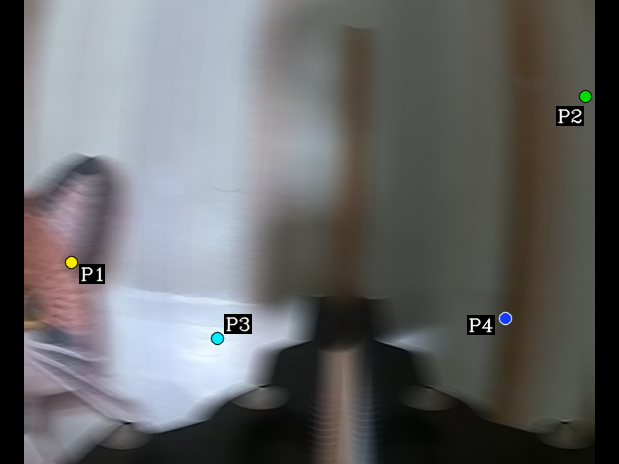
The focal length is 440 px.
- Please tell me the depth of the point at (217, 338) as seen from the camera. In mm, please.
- The camera is 127 mm from the point at (217, 338).
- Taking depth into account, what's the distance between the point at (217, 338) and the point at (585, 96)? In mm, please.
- Somewhere around 135 mm.
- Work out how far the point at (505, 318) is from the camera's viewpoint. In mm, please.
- Roughly 123 mm from the viewpoint.
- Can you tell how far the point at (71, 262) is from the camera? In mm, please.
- Around 128 mm.
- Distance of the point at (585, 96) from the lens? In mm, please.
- Roughly 113 mm from the viewpoint.
